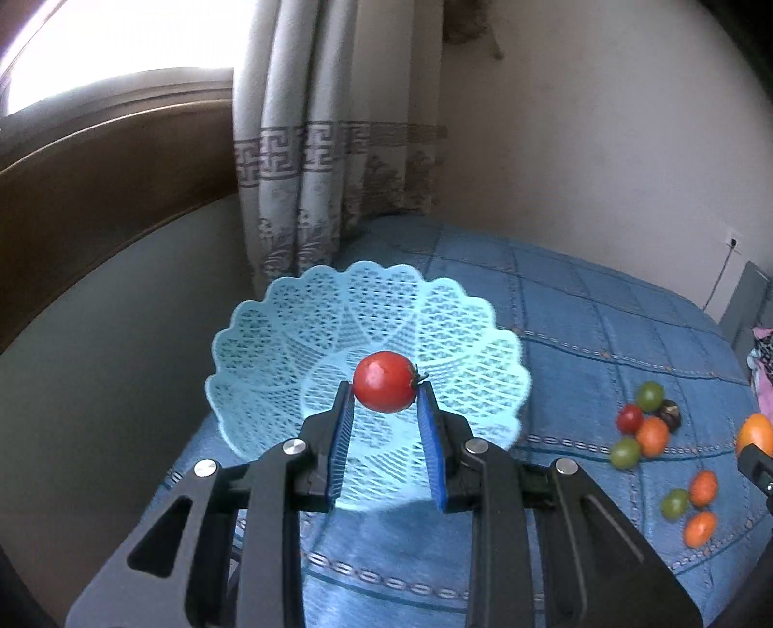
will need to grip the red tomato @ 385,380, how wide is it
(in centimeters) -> I'd put it at 2.6 cm.
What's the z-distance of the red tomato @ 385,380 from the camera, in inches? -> I'd say 4.5 in.
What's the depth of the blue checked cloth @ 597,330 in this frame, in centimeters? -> Looks like 31.2 cm.
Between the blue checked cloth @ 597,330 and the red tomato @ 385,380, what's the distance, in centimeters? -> Around 33.9 cm.
